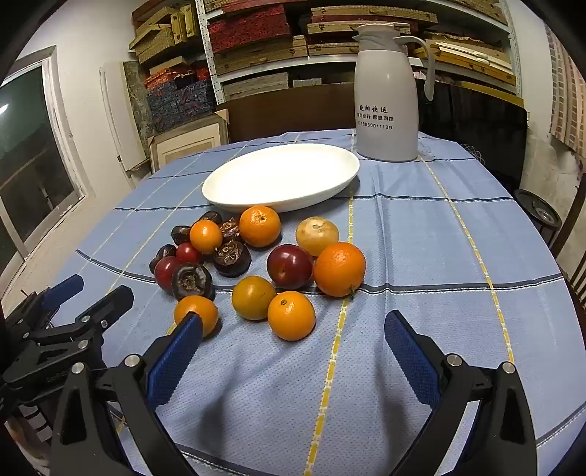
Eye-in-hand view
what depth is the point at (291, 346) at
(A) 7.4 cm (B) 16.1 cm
(B)

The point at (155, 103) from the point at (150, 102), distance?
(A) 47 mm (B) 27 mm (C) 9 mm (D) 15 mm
(A)

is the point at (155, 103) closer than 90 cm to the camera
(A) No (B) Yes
(A)

